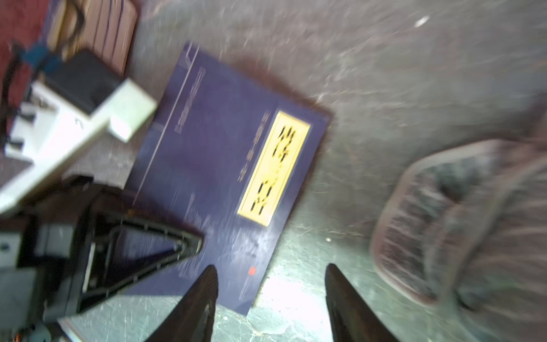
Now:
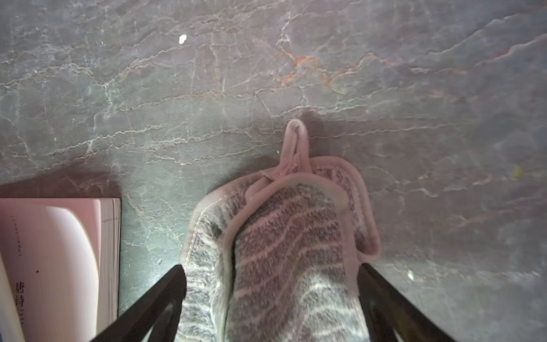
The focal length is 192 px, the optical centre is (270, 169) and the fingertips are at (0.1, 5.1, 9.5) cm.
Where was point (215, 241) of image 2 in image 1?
[442, 194]
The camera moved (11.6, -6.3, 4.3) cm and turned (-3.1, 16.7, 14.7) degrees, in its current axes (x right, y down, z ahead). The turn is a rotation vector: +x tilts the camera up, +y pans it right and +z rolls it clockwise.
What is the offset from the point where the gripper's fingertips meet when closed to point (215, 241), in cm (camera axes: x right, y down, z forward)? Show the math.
Match in image 1: (442, 194)
Lens distortion: small
Without the rotation = (442, 194) rotated by (3.1, -16.7, -14.7) degrees = (360, 150)
Disparity in x = 360 - 215 = 145 px
Pixels from centre = 360 - 270 = 90 px
Depth = (focal length · move right - pixels from centre · move ahead) / disparity = (192 · 11.6 - 90 · 4.3) / 145 = (2227.2 - 387) / 145 = 1840.2 / 145 = 12.7 cm
Right of the camera ≈ -3.6 cm
Down from the camera ≈ 4.5 cm
Offset = (right, down, depth) - fingertips = (-3.6, 4.5, 12.7) - (0.1, 5.1, 9.5) = (-3.7, -0.6, 3.2) cm
Would the fingertips close on that exact spot? no
